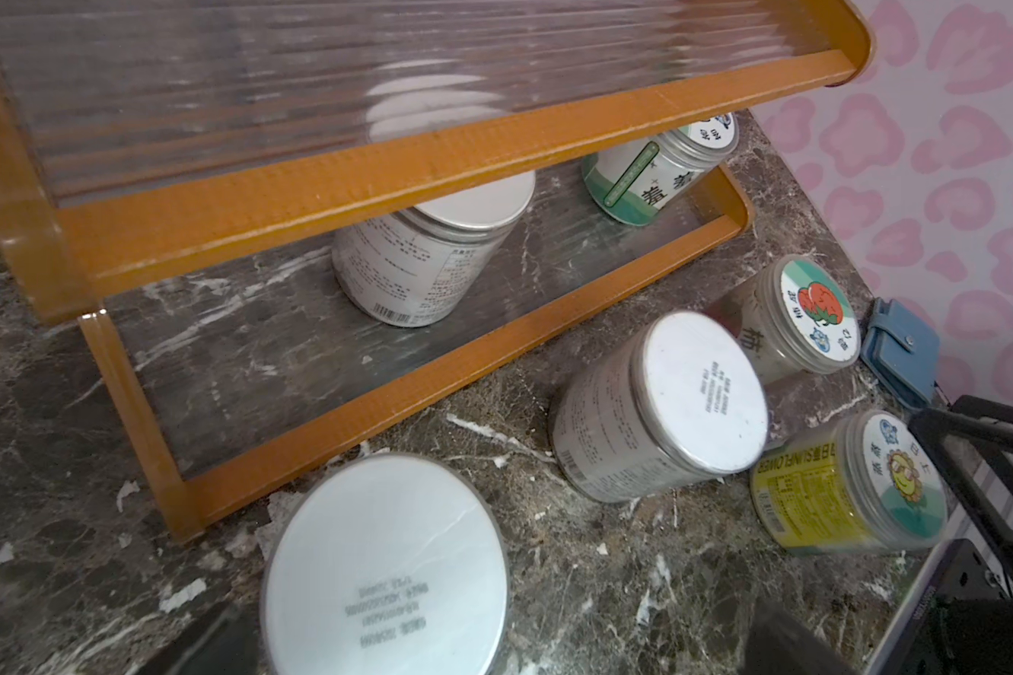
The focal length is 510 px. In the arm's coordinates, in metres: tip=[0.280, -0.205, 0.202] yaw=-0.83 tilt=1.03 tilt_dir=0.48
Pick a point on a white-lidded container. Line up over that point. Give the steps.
White-lidded container: at (387, 573)
Going straight down, the gripper lands at: (388, 634)
Error right in the picture ≈ -0.003 m
Error up in the picture ≈ 0.018 m
Picture right, in the arm's axes = (cos(yaw), sin(yaw)) = (cos(-0.83), sin(-0.83)) = (0.675, -0.738)
Picture up, in the arm's axes = (-sin(yaw), cos(yaw)) = (0.738, 0.675)
Move = error right × picture right + error up × picture up = -0.003 × (0.675, -0.738) + 0.018 × (0.738, 0.675) = (0.011, 0.014) m
New position = tip + move = (0.280, -0.205) + (0.011, 0.014) = (0.291, -0.191) m
Distance to move = √(0.011² + 0.014²) = 0.018 m
Lined up before the move (within 0.02 m)? 0.018 < 0.02, so yes
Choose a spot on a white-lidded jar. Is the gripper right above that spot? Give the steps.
White-lidded jar: at (660, 421)
Going straight down, the gripper lands at: (388, 634)
Error right in the picture ≈ 0.126 m
Error up in the picture ≈ 0.086 m
Picture right, in the arm's axes = (cos(yaw), sin(yaw)) = (cos(-0.83), sin(-0.83)) = (0.675, -0.738)
Picture up, in the arm's axes = (-sin(yaw), cos(yaw)) = (0.738, 0.675)
Move = error right × picture right + error up × picture up = 0.126 × (0.675, -0.738) + 0.086 × (0.738, 0.675) = (0.149, -0.035) m
New position = tip + move = (0.280, -0.205) + (0.149, -0.035) = (0.429, -0.240) m
Distance to move = √(0.149² + (-0.035)²) = 0.153 m
Lined up (within 0.02 m)? 0.153 ≥ 0.02, so no
